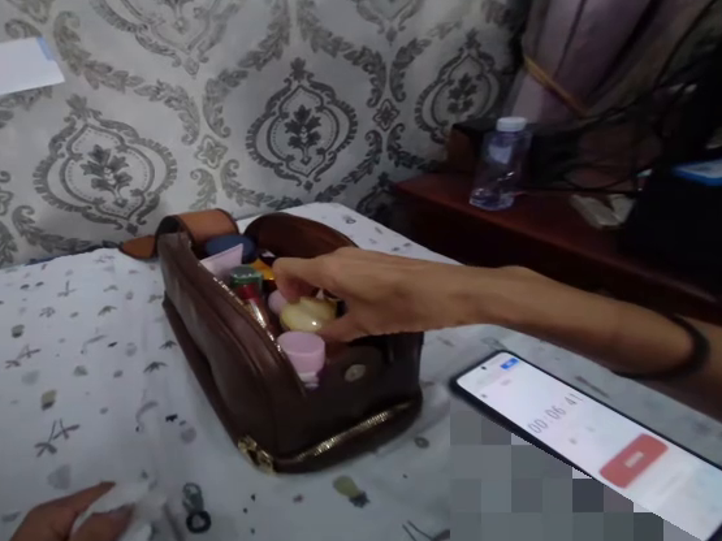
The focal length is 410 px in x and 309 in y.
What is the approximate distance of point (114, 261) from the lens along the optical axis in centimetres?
58.2

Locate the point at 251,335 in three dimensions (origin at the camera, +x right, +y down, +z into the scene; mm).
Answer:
(-73, 59, 287)

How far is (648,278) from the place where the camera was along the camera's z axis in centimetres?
60.0

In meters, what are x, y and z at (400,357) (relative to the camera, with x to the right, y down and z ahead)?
(0.024, 0.084, 0.364)

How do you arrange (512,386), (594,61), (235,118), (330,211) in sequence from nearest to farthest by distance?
1. (512,386)
2. (235,118)
3. (330,211)
4. (594,61)

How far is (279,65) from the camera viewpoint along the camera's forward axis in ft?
1.866

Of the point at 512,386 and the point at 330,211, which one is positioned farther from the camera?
the point at 330,211

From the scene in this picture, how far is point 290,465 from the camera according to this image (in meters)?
0.351

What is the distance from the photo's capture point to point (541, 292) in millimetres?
258

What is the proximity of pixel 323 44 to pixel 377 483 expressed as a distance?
702 millimetres

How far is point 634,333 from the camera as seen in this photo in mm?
249

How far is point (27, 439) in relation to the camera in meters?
0.348

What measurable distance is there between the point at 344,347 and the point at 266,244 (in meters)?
0.237

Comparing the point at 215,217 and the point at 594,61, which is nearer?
the point at 215,217

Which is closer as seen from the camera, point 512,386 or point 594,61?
point 512,386

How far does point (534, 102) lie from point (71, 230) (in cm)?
94.9

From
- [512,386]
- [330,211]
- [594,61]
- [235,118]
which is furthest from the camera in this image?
[594,61]

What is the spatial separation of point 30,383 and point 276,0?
0.722 m

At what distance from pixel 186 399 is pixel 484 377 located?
0.274 m

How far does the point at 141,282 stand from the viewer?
545 millimetres

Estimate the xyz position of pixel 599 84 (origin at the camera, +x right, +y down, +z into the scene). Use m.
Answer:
(0.434, -0.475, 0.903)

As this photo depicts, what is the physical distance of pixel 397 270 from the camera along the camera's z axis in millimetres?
276

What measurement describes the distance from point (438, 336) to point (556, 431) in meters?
0.128
